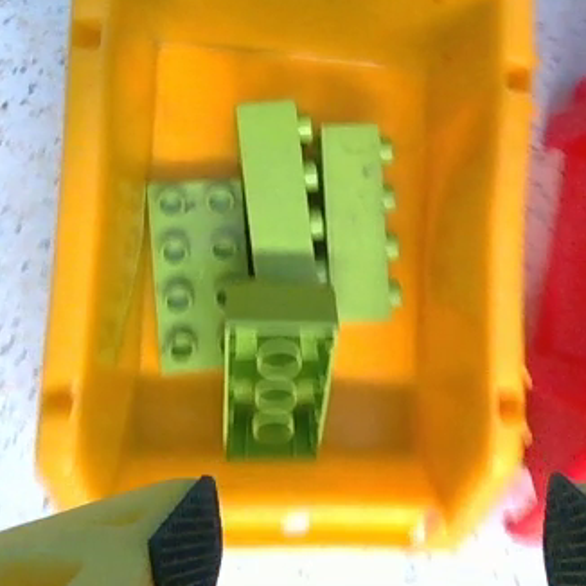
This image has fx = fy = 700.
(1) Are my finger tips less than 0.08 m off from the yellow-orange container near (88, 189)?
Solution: no
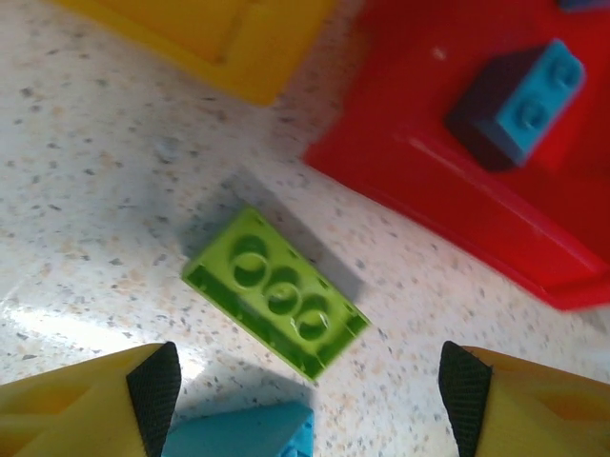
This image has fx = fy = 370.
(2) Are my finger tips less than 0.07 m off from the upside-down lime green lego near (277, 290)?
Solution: yes
